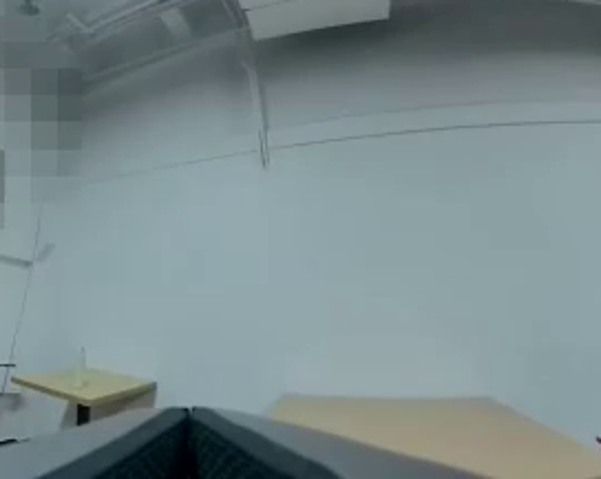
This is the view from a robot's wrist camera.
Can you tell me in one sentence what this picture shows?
A wide view of a room with a large, pale, mostly bare wall, light wooden tabletops near the bottom, pipes or ducts overhead, and dark gripper-like parts at the bottom edge.
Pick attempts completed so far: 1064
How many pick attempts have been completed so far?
1064 pick attempts
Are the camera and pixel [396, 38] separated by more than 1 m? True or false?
true
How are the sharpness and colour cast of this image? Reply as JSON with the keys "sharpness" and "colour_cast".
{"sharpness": "soft, with little fine detail", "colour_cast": "cool, bluish-green"}
